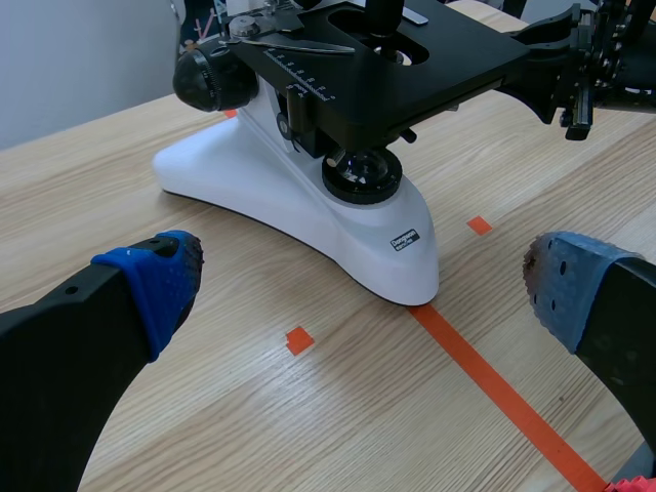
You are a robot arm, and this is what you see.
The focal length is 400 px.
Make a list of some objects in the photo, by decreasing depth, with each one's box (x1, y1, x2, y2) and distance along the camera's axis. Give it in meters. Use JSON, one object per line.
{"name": "orange tape strip", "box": [467, 216, 492, 236], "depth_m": 0.403}
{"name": "orange tape strip", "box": [287, 327, 314, 356], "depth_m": 0.323}
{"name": "orange tape strip", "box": [409, 305, 607, 492], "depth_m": 0.268}

